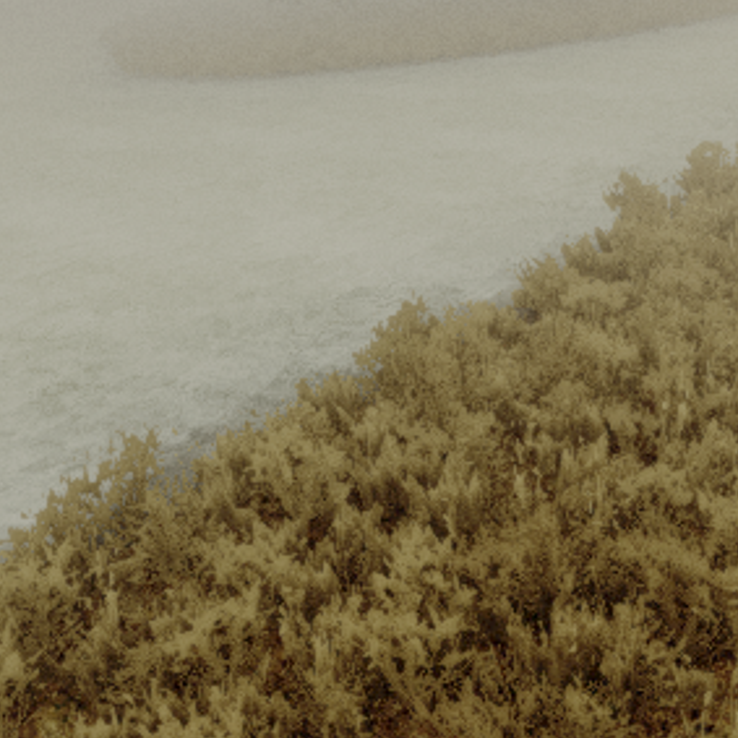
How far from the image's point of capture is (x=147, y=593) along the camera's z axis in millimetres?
5075

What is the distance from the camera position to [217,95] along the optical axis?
73.5 ft

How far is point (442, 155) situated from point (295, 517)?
10.7 m

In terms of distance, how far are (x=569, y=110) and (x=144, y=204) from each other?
872 cm

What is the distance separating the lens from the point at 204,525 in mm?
5386

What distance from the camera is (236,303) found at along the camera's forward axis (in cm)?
951

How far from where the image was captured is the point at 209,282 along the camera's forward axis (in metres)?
10.3

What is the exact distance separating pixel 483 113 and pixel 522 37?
357 inches

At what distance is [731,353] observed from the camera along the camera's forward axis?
5.71 m

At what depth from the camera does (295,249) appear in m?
11.0

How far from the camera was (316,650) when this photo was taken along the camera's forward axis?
13.2 ft

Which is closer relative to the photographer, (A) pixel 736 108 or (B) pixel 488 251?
(B) pixel 488 251

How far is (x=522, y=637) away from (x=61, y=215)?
12.1 meters

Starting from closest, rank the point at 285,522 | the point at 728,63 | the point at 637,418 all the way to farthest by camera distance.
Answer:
1. the point at 285,522
2. the point at 637,418
3. the point at 728,63

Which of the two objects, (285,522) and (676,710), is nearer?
(676,710)

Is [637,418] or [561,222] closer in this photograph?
[637,418]

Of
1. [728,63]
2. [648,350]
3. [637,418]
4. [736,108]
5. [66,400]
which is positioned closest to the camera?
[637,418]

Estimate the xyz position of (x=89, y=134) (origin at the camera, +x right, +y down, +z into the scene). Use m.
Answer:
(-6.58, -5.63, 19.62)

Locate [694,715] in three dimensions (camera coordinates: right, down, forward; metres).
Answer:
(1.46, 1.50, 3.92)

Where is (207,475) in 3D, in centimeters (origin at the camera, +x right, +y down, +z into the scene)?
(-101, 64, 561)

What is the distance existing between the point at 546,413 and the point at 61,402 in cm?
451

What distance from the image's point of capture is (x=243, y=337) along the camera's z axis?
28.0 feet

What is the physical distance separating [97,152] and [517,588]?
1598 cm
